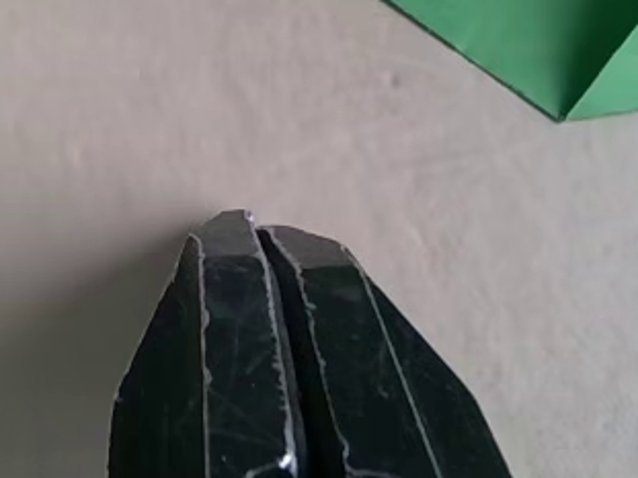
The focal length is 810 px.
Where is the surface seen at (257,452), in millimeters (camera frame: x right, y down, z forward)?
(-5, 16, 61)

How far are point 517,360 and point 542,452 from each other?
0.037 ft

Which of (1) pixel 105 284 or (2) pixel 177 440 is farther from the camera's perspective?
(1) pixel 105 284

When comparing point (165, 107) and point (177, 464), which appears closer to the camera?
point (177, 464)

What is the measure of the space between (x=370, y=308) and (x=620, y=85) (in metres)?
0.063

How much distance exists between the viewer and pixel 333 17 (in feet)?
0.388

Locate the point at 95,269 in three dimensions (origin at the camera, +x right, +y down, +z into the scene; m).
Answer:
(-0.030, 0.004, 0.107)

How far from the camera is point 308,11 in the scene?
0.388ft

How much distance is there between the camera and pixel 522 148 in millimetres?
117

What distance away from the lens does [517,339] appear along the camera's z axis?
111 millimetres

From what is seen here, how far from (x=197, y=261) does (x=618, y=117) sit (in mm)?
70

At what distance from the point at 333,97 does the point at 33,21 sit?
4.6 cm

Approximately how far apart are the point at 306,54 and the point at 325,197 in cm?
2.2

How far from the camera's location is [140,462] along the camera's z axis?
0.206 ft

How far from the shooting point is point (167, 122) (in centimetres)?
11.3

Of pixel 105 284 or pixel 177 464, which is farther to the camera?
pixel 105 284

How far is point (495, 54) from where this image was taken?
0.384 ft

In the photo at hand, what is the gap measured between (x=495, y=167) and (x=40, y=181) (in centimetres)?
6.4

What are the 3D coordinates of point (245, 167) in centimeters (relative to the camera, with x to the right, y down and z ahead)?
(-1.1, -1.0, 11.2)

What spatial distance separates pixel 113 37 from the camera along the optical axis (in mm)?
114

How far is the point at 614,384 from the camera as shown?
0.111 m
